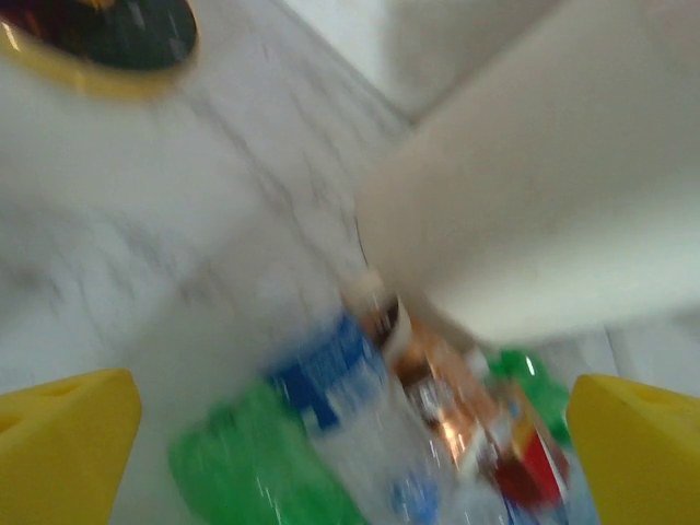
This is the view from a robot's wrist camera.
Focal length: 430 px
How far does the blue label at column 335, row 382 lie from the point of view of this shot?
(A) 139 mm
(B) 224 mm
(B) 224 mm
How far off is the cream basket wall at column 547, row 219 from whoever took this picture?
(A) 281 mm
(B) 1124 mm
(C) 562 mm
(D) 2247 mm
(A) 281 mm
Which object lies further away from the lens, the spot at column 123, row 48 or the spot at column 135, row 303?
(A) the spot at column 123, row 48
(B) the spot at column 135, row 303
(A) the spot at column 123, row 48
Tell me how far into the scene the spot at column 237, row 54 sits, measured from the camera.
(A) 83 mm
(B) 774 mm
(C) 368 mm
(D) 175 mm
(C) 368 mm
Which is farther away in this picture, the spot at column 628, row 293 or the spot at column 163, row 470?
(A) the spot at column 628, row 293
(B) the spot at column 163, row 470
(A) the spot at column 628, row 293
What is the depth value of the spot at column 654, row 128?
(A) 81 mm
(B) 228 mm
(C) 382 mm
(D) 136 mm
(B) 228 mm
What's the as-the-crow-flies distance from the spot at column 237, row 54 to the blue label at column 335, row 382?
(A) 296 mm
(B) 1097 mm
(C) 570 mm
(A) 296 mm
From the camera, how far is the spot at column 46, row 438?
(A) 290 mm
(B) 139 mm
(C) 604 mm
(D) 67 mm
(D) 67 mm
